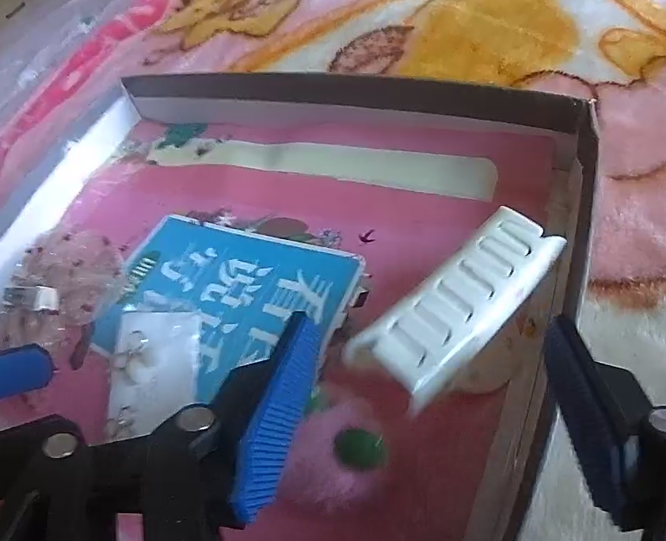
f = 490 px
Operator: How far do you reckon the spot at pixel x=416, y=304 is from the spot at pixel x=542, y=221, in mm? Roughly is fine. Write numbers in words.
Robot: Eighty-three millimetres
Operator: Which is at less depth: the spot at pixel x=119, y=304 or the spot at pixel x=118, y=215?
Robot: The spot at pixel x=119, y=304
Operator: So how far away from us is the spot at pixel x=517, y=293 in this picture, in mm? Roughly is fine. Write numbers in words.
Robot: One hundred thirty-seven millimetres
